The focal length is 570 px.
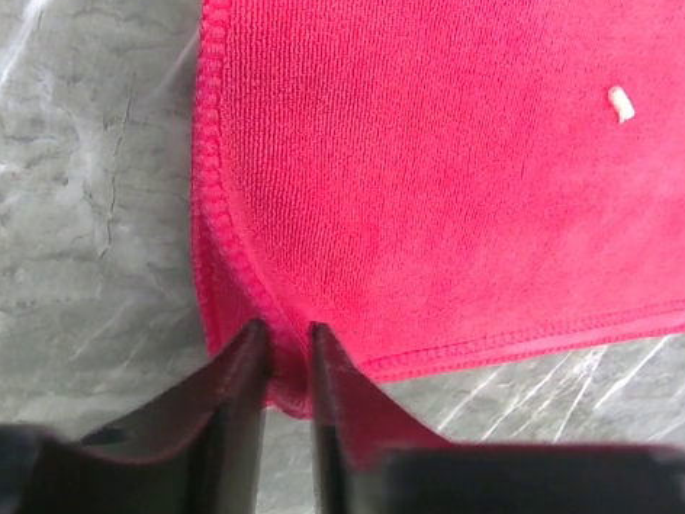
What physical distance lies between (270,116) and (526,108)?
0.078 m

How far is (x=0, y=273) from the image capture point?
5.38 inches

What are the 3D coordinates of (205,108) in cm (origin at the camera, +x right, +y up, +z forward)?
(-3.3, 3.6, 13.6)

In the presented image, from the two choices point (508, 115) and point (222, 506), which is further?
point (508, 115)

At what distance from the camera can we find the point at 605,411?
29.1 cm

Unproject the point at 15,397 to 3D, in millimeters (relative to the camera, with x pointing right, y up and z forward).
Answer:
(-92, -39, 153)

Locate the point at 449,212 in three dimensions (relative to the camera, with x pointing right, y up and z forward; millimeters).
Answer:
(33, 14, 178)

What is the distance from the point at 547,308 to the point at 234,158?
0.447 ft

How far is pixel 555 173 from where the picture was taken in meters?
0.188

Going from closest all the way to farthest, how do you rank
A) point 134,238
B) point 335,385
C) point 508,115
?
point 335,385
point 134,238
point 508,115

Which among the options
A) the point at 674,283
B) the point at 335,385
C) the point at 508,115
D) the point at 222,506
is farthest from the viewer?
the point at 674,283

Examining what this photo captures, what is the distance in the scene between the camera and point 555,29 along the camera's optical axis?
16.5 centimetres

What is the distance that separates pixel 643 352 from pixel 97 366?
248 mm

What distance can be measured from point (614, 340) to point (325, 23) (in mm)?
192

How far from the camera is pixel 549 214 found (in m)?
0.195

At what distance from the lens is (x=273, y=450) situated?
20.5 centimetres

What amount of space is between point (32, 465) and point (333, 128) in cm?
12.9

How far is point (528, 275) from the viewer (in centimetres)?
20.6

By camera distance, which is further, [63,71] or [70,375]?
[70,375]

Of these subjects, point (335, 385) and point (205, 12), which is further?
point (205, 12)

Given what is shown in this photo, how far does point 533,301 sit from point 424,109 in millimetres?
92

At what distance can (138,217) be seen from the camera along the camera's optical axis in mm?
146

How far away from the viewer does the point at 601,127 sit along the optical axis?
188 millimetres
